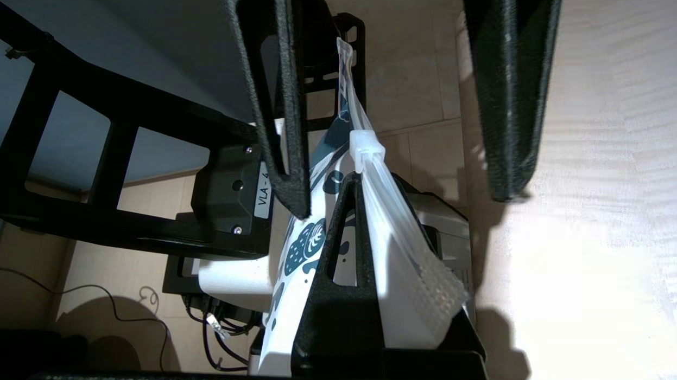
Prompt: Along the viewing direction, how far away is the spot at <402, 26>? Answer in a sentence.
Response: The distance between the lens and the spot at <402, 26> is 4.4 ft.

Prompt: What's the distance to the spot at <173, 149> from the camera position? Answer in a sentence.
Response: Along the camera's viewing axis, the spot at <173, 149> is 4.6 ft out.

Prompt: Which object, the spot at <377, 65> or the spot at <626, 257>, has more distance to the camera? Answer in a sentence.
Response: Looking at the spot at <377, 65> and the spot at <626, 257>, the one further back is the spot at <377, 65>.

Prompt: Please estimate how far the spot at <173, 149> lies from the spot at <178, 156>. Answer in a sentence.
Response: Between the spot at <173, 149> and the spot at <178, 156>, the distance is 0.2 ft.

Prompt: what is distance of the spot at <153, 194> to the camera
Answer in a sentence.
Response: The distance between the camera and the spot at <153, 194> comes out to 5.3 ft.

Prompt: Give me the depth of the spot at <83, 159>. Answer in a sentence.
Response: In camera coordinates, the spot at <83, 159> has a depth of 4.8 ft.

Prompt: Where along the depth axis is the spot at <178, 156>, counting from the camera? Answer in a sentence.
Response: The scene depth at the spot at <178, 156> is 4.8 ft.

